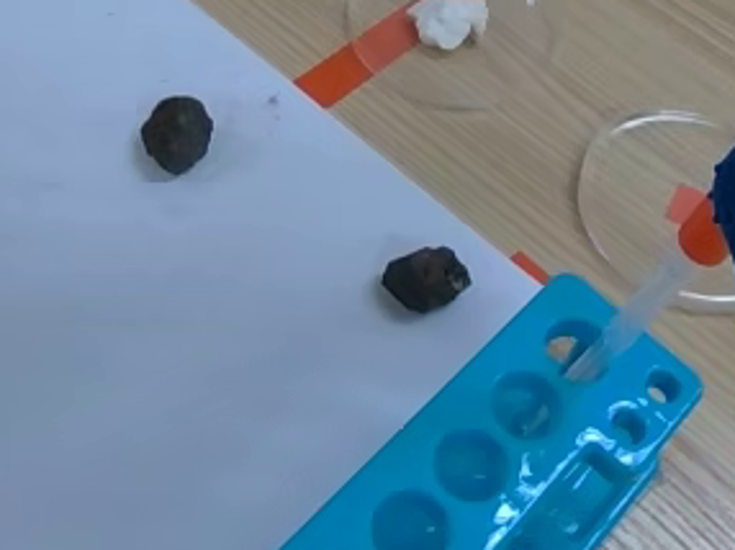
<question>In the actual world, pixel x=212, y=137 is how far from pixel x=672, y=188? Tell me briefly.</question>
<answer>About 18.2 centimeters apart.</answer>
<question>What depth would a depth sensor at the camera report for pixel x=672, y=188? Tell me briefly.</question>
<answer>Looks like 39.2 centimeters.</answer>
<question>Estimate the true distance between pixel x=129, y=240 and pixel x=319, y=330. Tell me briefly.</question>
<answer>Straight line: 7.6 centimeters.</answer>
<question>Distance of pixel x=212, y=137 from the lens? Answer in a sentence.</question>
<answer>I'd say 39.0 centimeters.</answer>
